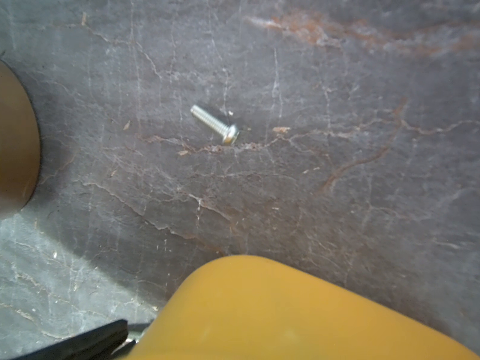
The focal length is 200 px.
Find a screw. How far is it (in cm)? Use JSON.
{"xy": [229, 131], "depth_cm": 9.5}
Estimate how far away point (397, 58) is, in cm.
7.9
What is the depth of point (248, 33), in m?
0.088
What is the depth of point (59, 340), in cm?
13.3
